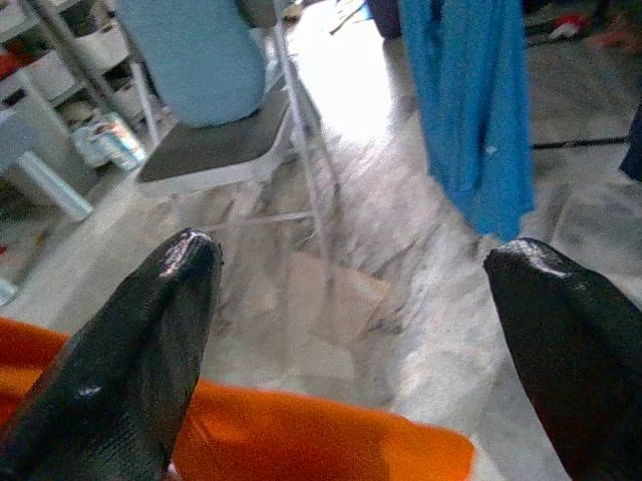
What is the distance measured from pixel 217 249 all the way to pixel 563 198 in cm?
114.9

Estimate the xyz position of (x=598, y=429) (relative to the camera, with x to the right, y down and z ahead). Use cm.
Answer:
(4.5, 3.1, 6.6)

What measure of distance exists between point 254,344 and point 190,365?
998 millimetres

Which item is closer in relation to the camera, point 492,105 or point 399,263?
point 492,105

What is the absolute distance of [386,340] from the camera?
0.935 metres

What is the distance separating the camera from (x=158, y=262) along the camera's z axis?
0.255 feet

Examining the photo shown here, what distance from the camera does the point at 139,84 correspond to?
1019 mm

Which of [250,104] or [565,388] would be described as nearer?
[565,388]

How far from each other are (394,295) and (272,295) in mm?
340

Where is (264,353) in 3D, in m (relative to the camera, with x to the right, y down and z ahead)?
(-0.141, 0.290, 1.010)

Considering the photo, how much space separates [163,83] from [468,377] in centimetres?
98.0

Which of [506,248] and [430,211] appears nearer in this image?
[506,248]

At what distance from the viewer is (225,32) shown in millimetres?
908

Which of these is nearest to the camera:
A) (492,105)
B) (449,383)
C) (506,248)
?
(506,248)

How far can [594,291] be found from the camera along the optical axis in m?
0.071

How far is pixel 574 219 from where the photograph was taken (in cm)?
98.7

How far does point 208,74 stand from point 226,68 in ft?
0.165

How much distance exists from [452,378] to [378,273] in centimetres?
32.6

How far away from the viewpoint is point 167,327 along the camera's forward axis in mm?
68

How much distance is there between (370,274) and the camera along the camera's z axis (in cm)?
107.2

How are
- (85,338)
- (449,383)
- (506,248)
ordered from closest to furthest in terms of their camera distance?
1. (85,338)
2. (506,248)
3. (449,383)

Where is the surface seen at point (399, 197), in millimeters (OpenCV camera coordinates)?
(238, -118, 1229)

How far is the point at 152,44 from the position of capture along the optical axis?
3.154 feet
